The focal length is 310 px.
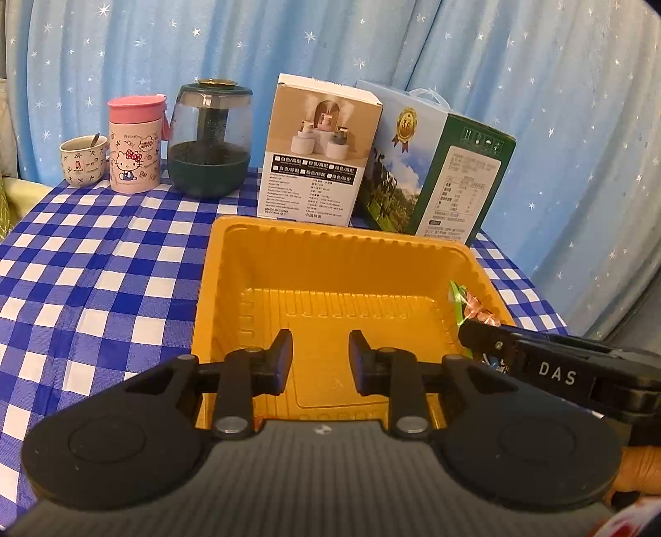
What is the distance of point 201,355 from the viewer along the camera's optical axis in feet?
0.533

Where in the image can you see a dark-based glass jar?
(211, 141)

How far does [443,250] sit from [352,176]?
6.16 inches

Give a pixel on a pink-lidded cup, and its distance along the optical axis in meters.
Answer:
(134, 145), 0.354 meters

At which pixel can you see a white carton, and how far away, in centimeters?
(318, 153), 37.1 centimeters

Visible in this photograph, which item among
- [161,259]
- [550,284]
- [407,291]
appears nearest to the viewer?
[161,259]

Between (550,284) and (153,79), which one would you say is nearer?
(153,79)

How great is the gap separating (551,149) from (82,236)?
961mm

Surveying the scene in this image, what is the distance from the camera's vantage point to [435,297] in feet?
1.110

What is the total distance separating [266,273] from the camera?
28.9 cm

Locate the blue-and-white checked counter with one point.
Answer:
(103, 269)

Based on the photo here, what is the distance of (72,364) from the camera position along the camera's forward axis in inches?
7.03

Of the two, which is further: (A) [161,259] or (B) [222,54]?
(B) [222,54]

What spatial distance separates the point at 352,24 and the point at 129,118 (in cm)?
40.7

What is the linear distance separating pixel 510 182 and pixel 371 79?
45.1 cm

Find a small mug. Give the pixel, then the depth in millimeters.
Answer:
(83, 161), 346 millimeters

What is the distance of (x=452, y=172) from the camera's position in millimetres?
326

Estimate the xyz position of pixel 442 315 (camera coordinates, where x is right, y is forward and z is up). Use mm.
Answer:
(134, 324, -60)

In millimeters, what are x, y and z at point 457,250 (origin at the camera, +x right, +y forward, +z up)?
(149, 320, 12)

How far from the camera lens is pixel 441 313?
1.069 ft

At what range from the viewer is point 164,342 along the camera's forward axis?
0.745ft

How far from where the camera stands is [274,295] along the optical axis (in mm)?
295
